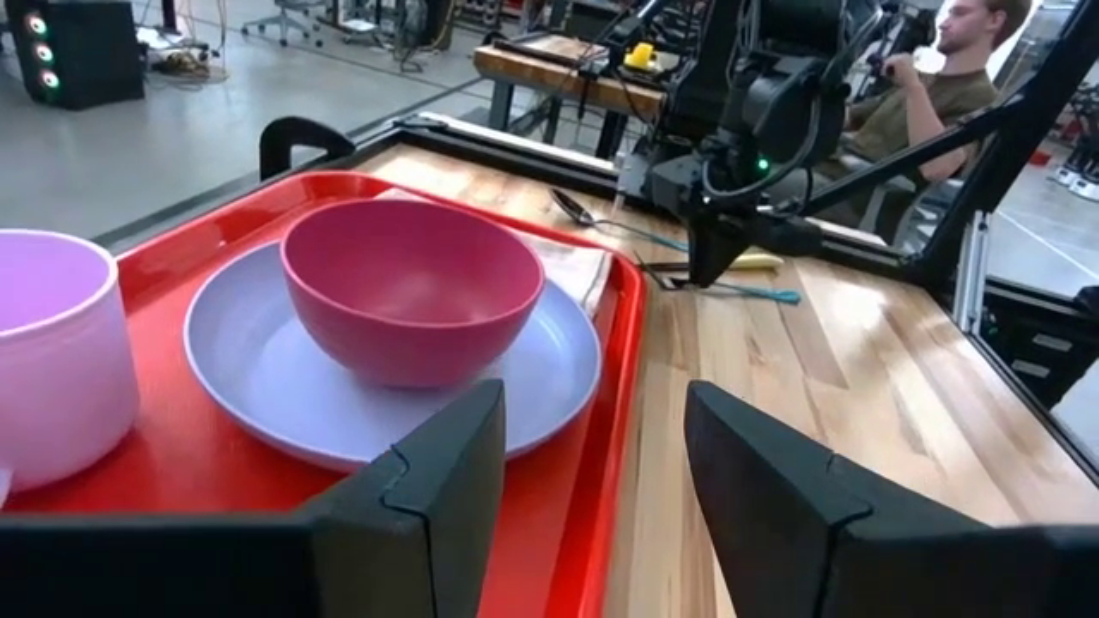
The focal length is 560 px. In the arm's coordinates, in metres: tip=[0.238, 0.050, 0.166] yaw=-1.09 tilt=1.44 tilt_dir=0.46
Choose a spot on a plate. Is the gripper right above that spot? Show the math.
Plate: pixel (330, 419)
Going straight down, the gripper lands: below the image
Gap right in the image ≈ -0.110 m
Gap up in the image ≈ 0.158 m
Image right, in the arm's axes = (cos(yaw), sin(yaw)) = (cos(-1.09), sin(-1.09)) = (0.462, -0.887)
Image up, in the arm's axes = (-sin(yaw), cos(yaw)) = (0.887, 0.462)
Move = gap right × image right + gap up × image up = -0.110 × (0.462, -0.887) + 0.158 × (0.887, 0.462) = (0.089, 0.171) m
Goal = tip + move = (0.238, 0.050) + (0.089, 0.171) = (0.327, 0.221) m
Distance to move = √(0.089² + 0.171²) = 0.193 m
Lined up (within 0.02 m)? 0.193 ≥ 0.02, so no
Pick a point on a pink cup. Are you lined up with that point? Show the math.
Pink cup: pixel (71, 400)
Going straight down, the gripper lands: below the image
Gap right in the image ≈ -0.197 m
Gap up in the image ≈ 0.098 m
Image right, in the arm's axes = (cos(yaw), sin(yaw)) = (cos(-1.09), sin(-1.09)) = (0.462, -0.887)
Image up, in the arm's axes = (-sin(yaw), cos(yaw)) = (0.887, 0.462)
Move = gap right × image right + gap up × image up = -0.197 × (0.462, -0.887) + 0.098 × (0.887, 0.462) = (-0.004, 0.220) m
Goal = tip + move = (0.238, 0.050) + (-0.004, 0.220) = (0.234, 0.270) m
Distance to move = √((-0.004)² + 0.220²) = 0.220 m
Lined up (within 0.02 m)? 0.220 ≥ 0.02, so no
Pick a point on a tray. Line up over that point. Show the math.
Tray: pixel (189, 466)
Going straight down, the gripper lands: below the image
Gap right in the image ≈ -0.164 m
Gap up in the image ≈ 0.116 m
Image right, in the arm's axes = (cos(yaw), sin(yaw)) = (cos(-1.09), sin(-1.09)) = (0.462, -0.887)
Image up, in the arm's axes = (-sin(yaw), cos(yaw)) = (0.887, 0.462)
Move = gap right × image right + gap up × image up = -0.164 × (0.462, -0.887) + 0.116 × (0.887, 0.462) = (0.027, 0.199) m
Goal = tip + move = (0.238, 0.050) + (0.027, 0.199) = (0.265, 0.249) m
Distance to move = √(0.027² + 0.199²) = 0.201 m
Lined up to begin with (within 0.02 m)? 0.201 ≥ 0.02, so no
